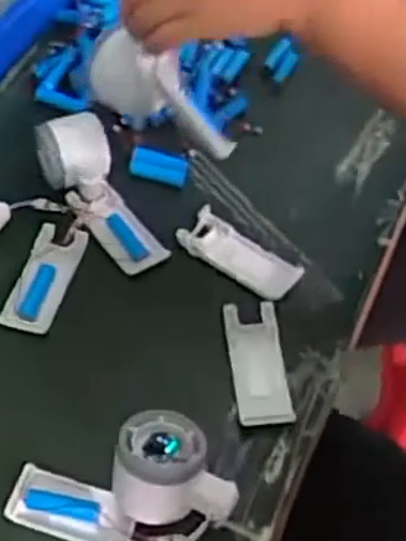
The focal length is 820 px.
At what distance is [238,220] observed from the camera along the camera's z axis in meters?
0.72

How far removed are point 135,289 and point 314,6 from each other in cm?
25.5

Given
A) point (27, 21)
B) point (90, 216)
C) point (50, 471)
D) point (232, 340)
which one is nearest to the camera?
point (50, 471)

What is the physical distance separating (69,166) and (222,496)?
1.047 feet

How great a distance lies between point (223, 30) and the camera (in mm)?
585

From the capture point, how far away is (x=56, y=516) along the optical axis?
54.1 cm

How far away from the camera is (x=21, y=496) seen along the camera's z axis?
1.793ft

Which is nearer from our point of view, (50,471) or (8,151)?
(50,471)

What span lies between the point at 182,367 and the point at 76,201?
0.20 metres

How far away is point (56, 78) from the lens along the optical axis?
0.83 meters

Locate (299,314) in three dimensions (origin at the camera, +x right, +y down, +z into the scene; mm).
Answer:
(78, 36, 662)

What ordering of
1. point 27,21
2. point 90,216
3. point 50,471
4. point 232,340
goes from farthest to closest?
point 27,21, point 90,216, point 232,340, point 50,471

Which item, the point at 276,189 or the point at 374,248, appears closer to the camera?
the point at 374,248

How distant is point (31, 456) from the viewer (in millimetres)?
580

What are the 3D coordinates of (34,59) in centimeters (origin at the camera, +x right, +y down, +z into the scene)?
(-17.0, -21.2, 83.0)

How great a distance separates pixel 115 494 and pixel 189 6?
0.34 metres

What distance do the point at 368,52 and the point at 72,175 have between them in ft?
0.87

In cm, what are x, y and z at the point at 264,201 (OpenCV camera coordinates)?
(6.0, -6.6, 80.4)

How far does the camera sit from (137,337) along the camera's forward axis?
64.3 centimetres

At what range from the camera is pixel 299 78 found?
83.4cm

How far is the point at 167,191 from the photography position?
740mm

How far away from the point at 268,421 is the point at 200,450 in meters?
0.08

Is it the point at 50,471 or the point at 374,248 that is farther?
the point at 374,248
